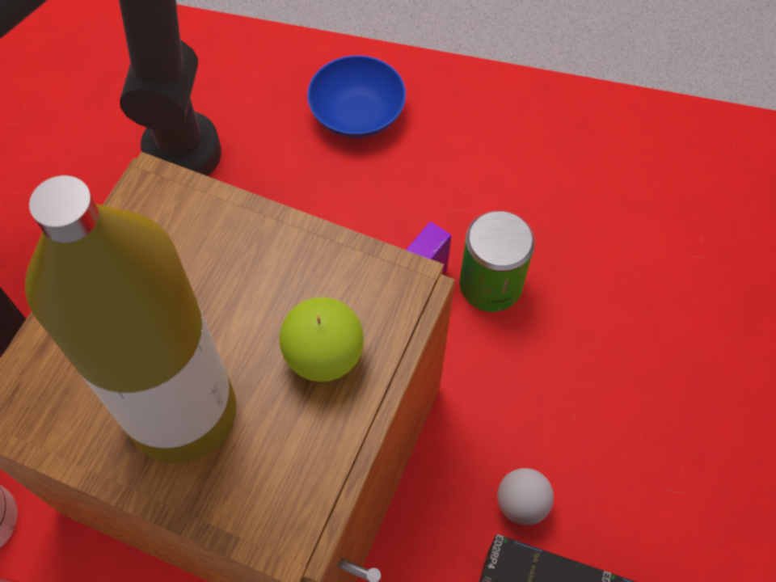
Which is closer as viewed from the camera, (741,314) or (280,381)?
(280,381)

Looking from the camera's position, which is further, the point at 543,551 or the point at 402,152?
the point at 402,152

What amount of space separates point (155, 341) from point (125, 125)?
720 millimetres

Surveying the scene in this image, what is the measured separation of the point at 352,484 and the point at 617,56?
1.763 meters

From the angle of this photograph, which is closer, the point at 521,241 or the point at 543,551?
the point at 543,551

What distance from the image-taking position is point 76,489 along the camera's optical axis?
0.721 meters

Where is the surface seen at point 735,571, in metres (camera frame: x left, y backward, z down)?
(-0.352, -0.942, 0.284)

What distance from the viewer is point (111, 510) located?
744mm

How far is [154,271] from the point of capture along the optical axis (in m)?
0.521

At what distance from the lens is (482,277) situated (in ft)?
3.292

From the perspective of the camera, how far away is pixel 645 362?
3.429ft

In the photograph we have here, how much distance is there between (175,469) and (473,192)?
1.854ft

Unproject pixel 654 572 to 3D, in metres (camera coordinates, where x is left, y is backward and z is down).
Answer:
(-0.269, -0.942, 0.285)

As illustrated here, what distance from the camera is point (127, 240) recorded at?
504 millimetres

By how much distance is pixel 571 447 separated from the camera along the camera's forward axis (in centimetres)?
100.1

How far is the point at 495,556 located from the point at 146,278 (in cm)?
48.9

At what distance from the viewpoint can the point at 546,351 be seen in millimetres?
1051

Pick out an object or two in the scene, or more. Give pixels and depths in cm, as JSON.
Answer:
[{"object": "ball", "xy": [525, 496], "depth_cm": 92.0}, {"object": "bowl", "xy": [356, 96], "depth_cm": 120.9}]
